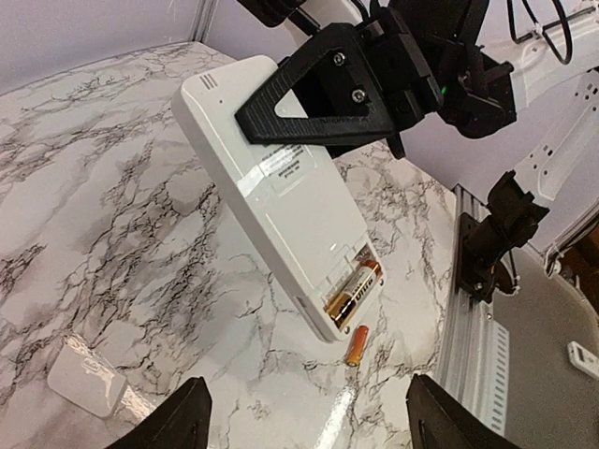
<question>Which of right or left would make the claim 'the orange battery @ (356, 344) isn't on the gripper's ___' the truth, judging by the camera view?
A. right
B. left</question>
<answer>B</answer>
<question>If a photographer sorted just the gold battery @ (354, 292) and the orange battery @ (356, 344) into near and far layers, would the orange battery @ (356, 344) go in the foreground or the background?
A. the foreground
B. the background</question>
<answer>B</answer>
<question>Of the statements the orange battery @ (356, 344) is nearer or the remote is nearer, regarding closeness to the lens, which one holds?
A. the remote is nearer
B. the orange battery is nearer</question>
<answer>A</answer>
